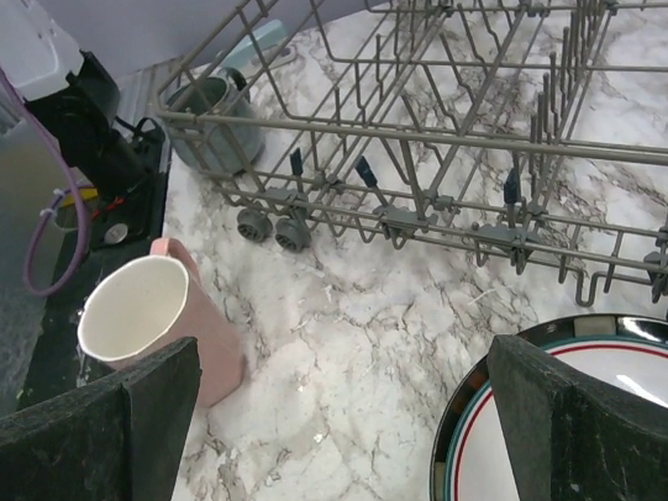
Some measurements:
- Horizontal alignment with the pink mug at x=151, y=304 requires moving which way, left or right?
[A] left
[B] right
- A
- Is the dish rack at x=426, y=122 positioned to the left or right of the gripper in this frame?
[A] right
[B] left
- A
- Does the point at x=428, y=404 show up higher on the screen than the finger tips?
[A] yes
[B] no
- B
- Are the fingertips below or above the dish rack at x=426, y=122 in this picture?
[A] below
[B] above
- A
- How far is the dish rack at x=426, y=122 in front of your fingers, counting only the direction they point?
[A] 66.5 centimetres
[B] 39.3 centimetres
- B
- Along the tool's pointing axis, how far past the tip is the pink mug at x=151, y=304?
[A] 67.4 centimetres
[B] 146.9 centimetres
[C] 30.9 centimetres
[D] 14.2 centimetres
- D
